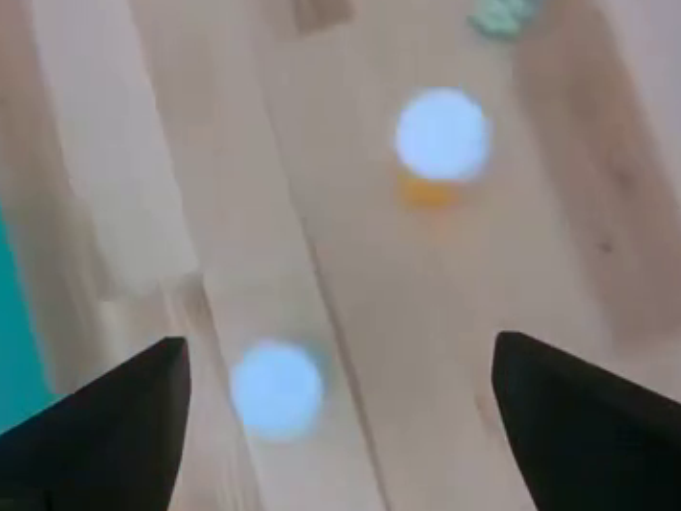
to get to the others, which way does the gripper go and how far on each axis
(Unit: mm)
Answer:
In the end effector's own frame, reaching the others takes a move of 36 mm right, 27 mm up and 83 mm forward.
